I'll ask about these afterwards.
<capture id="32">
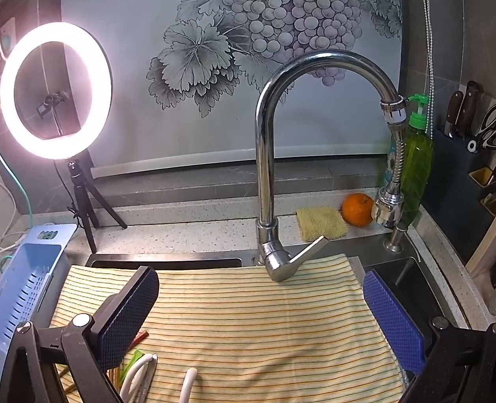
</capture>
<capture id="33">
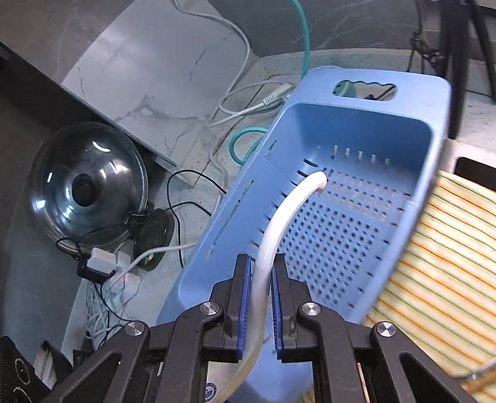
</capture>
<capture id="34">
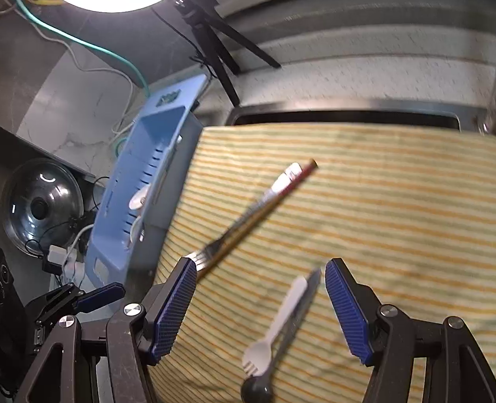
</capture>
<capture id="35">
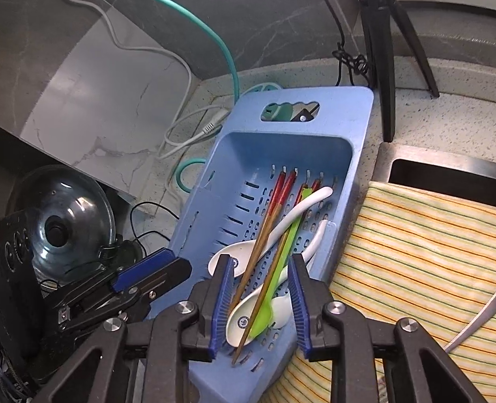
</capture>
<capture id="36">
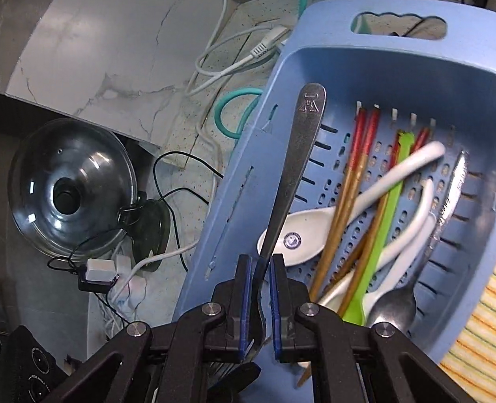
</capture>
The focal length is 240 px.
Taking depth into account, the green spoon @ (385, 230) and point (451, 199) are 0.058 metres apart.
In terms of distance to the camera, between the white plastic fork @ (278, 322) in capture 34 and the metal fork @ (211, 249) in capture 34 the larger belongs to the metal fork.
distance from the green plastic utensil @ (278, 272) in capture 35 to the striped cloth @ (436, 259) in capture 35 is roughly 0.159 metres
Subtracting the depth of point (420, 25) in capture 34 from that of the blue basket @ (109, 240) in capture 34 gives 0.217 metres.
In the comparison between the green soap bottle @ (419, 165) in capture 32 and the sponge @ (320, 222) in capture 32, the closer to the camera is the green soap bottle.
